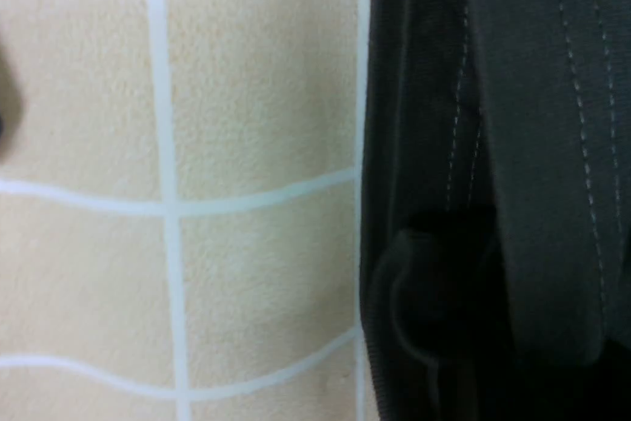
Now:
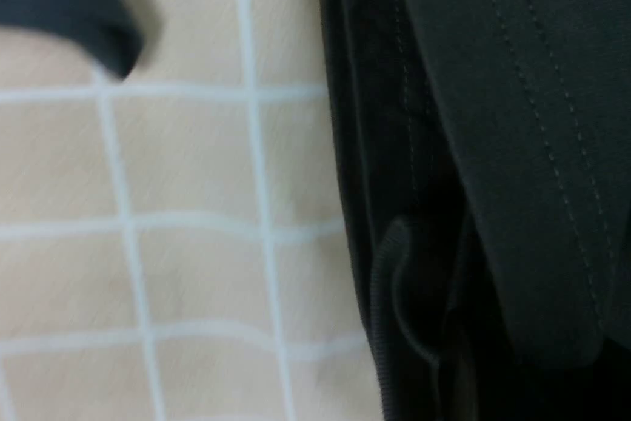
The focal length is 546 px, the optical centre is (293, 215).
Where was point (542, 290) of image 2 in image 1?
moved
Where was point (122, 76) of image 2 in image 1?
out of view
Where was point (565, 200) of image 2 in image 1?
moved
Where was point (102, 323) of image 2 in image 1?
out of view
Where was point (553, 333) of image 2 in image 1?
on the gripper
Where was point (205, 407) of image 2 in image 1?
out of view
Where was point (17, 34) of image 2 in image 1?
out of view
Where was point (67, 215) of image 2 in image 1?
out of view
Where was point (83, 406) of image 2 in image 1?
out of view
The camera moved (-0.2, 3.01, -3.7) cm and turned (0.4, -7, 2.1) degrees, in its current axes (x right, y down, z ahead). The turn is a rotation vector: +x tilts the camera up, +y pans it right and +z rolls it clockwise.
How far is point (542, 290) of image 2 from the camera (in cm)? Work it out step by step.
In image 1: it moved, so can't triangulate
Depth ≈ 10.1 cm
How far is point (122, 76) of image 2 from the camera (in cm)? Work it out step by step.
In image 1: out of view, so can't triangulate
Depth ≈ 14.0 cm
